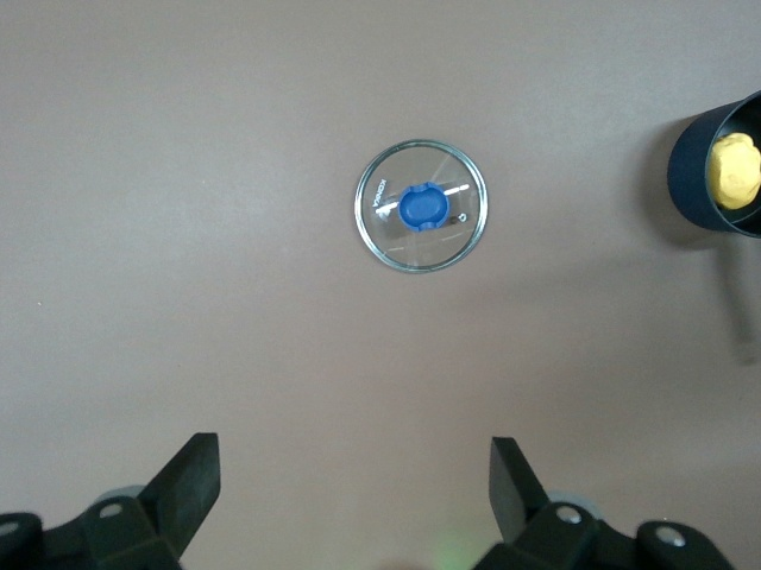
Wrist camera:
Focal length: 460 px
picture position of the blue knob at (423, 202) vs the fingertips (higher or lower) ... higher
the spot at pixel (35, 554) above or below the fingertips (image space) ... below
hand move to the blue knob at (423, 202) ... 57 mm right, 133 mm up and 403 mm forward
